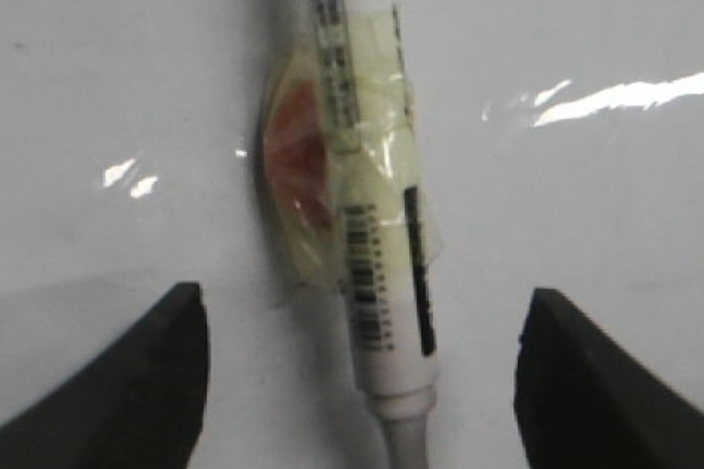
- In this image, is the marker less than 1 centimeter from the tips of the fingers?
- No
